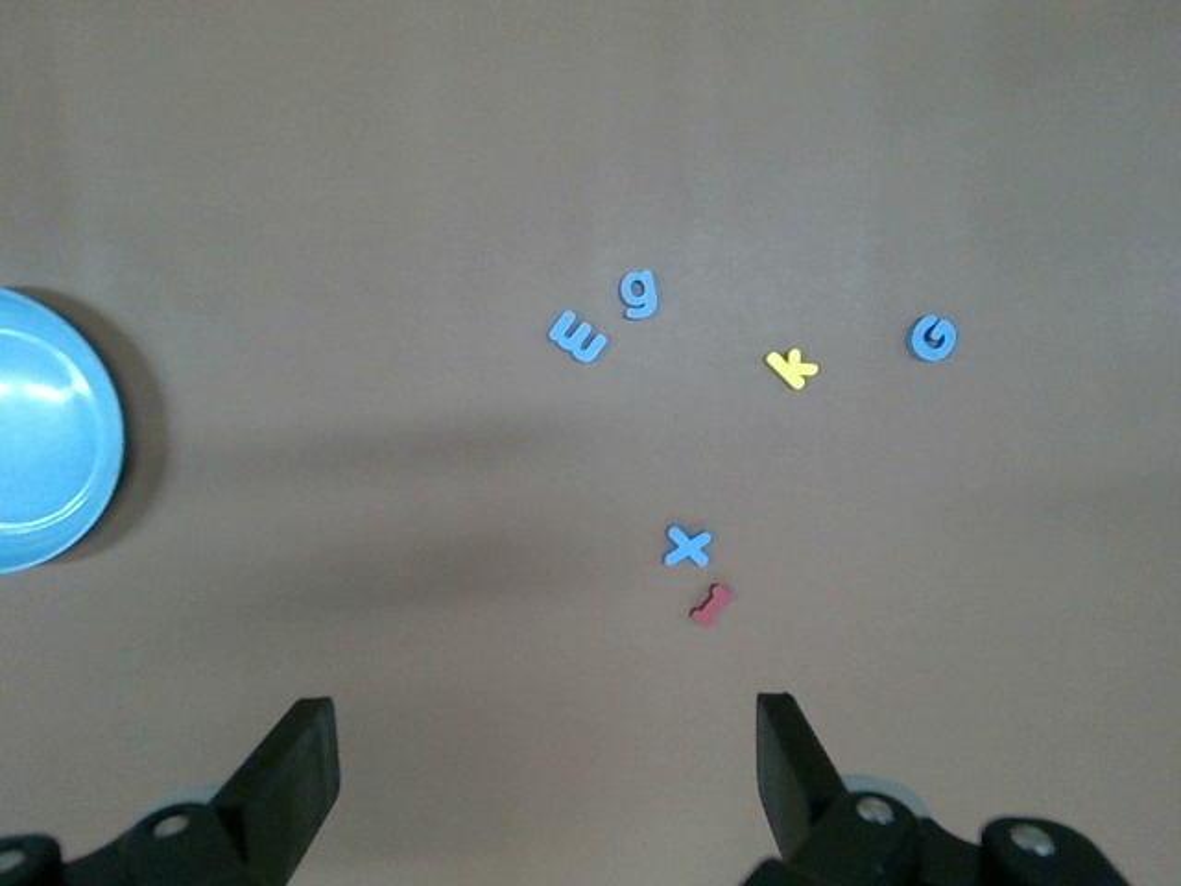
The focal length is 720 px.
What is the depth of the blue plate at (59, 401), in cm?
49.2
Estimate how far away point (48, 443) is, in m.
0.50
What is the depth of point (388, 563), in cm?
52.0
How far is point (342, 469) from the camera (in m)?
0.51
